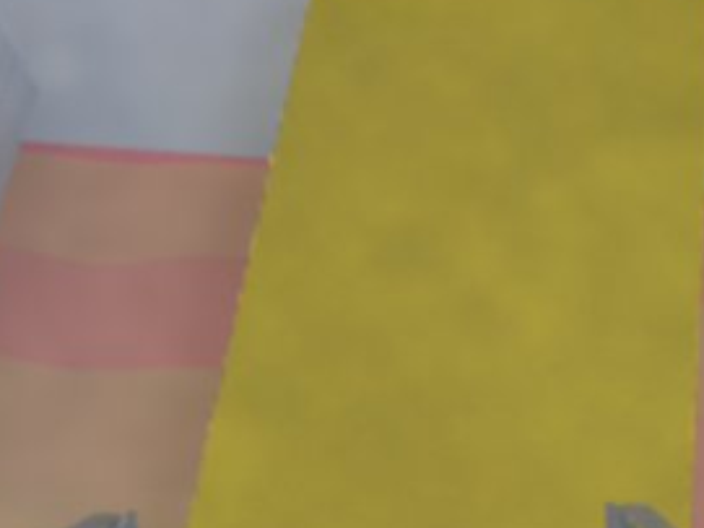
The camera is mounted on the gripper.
Judging by eye, the spot at pixel (162, 459) is 278 millimeters from the camera.
The depth at the spot at pixel (237, 53) is 333 millimeters.
As the crow flies, the spot at pixel (162, 459) to the box at (437, 474) is 75 millimeters.
From the viewpoint of this photo, the spot at pixel (567, 433) is 244 millimeters away.
